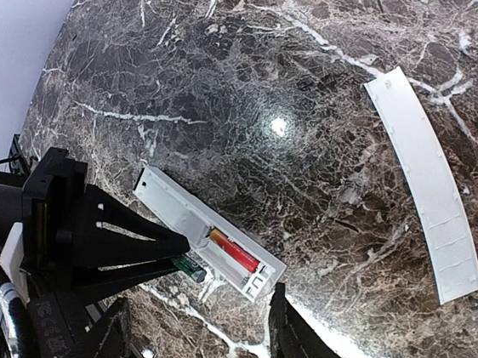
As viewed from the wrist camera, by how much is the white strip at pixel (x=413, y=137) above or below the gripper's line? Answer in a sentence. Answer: The gripper's vertical error to the white strip at pixel (x=413, y=137), expressed in its own frame, is 3.9 centimeters up.
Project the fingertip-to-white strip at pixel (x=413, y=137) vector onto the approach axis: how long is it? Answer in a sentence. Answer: Along the gripper's pointing direction, the white strip at pixel (x=413, y=137) lies ahead of the fingertips by 7.7 centimeters.
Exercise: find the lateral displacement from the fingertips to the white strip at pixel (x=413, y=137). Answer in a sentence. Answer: Taken left-right from the claw, the white strip at pixel (x=413, y=137) is located 13.2 centimeters right.
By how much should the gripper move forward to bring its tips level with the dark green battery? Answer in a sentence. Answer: In the gripper's forward direction, the gap from the tips to the dark green battery measures 7.1 centimeters.
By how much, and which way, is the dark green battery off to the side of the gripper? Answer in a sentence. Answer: Centering the tool tip on the dark green battery calls for a sideways translation of 1.1 centimeters left.
